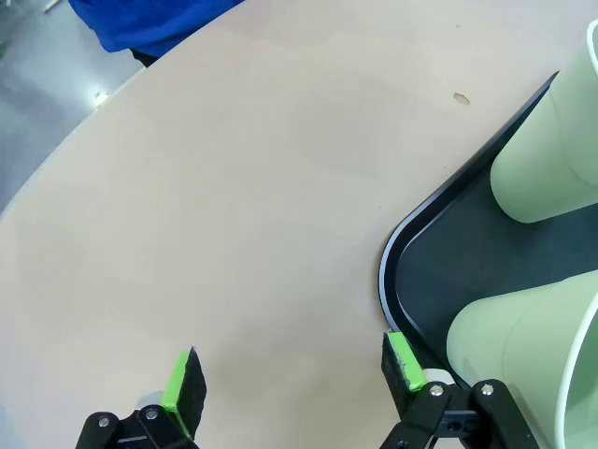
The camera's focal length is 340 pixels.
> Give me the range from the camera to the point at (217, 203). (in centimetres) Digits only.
26.1
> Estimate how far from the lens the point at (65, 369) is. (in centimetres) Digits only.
24.5
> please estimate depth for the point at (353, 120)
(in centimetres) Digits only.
26.5
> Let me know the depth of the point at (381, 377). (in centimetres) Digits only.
22.4
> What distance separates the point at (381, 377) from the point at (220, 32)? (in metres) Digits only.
0.346
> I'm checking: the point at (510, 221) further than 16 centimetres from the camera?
yep
